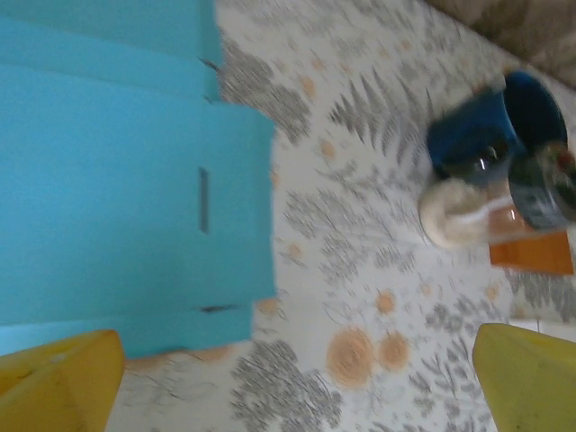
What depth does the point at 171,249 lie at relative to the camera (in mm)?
200

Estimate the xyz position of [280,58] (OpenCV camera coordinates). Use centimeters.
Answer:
(-0.9, -13.3, 29.2)

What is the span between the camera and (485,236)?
0.283 meters

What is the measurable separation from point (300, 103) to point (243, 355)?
19.8 centimetres

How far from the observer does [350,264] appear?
0.277m

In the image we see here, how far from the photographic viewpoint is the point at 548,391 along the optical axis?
0.068m

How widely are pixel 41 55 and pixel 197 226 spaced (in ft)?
0.402

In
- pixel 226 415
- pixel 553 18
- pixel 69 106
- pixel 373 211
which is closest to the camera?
pixel 69 106

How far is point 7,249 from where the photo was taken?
0.167m

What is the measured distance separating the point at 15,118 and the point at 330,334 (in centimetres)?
23.0

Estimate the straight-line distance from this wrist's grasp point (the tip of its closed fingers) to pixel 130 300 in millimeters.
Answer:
130

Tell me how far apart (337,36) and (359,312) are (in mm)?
252

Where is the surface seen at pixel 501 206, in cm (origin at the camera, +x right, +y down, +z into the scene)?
(15.8, -0.8, 26.1)

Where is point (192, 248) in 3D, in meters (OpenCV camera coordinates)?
(-0.058, 0.019, 0.205)

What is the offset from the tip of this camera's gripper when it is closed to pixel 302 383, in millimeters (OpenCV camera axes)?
(6, 79, 142)

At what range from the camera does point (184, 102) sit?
216 mm

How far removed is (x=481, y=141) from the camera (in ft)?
0.939

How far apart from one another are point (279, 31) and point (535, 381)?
11.99 inches

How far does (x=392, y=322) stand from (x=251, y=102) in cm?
20.8

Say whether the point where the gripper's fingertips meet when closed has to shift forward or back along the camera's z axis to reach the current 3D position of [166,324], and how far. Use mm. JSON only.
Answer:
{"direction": "forward", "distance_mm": 103}

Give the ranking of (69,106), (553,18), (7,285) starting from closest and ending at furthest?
(7,285) → (69,106) → (553,18)

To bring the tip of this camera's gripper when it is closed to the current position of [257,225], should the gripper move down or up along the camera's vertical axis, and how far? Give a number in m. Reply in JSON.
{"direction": "up", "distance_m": 0.029}

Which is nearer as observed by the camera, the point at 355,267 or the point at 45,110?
the point at 45,110

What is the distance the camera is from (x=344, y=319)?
0.262 meters

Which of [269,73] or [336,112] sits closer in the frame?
[269,73]

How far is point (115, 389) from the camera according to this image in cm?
9.3
